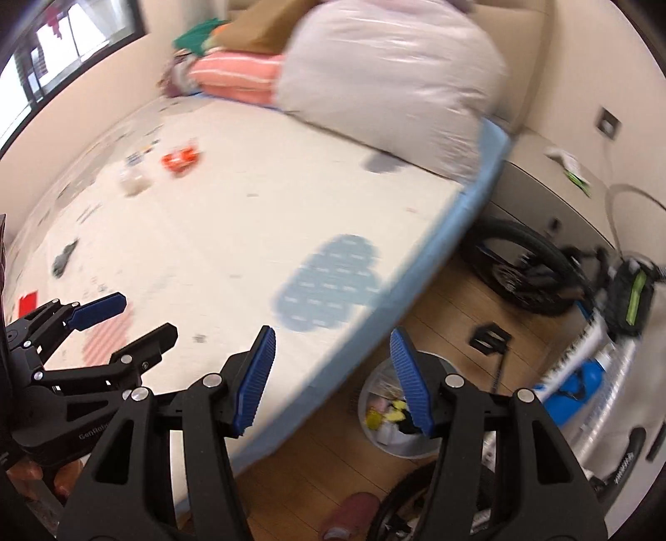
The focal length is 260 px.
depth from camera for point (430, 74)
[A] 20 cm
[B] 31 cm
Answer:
[B]
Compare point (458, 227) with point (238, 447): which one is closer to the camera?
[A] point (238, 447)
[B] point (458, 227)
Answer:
[A]
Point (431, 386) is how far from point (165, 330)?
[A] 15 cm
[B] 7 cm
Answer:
[A]
